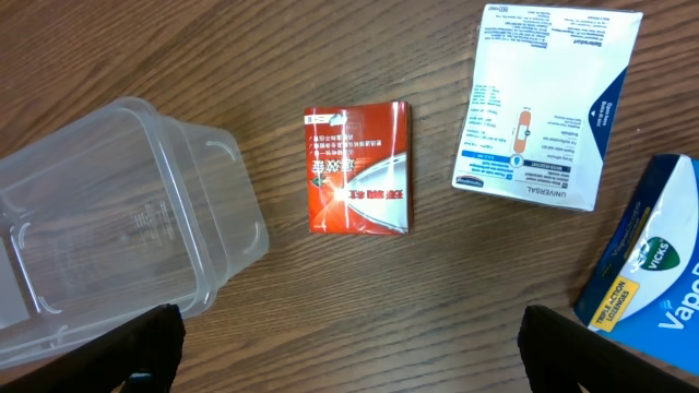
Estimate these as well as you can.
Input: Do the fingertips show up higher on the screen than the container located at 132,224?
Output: No.
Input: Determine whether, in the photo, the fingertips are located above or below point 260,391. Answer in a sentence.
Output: In the photo, the fingertips are above point 260,391.
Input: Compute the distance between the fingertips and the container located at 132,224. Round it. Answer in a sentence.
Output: Measured from the fingertips, the container located at 132,224 is 31 centimeters away.
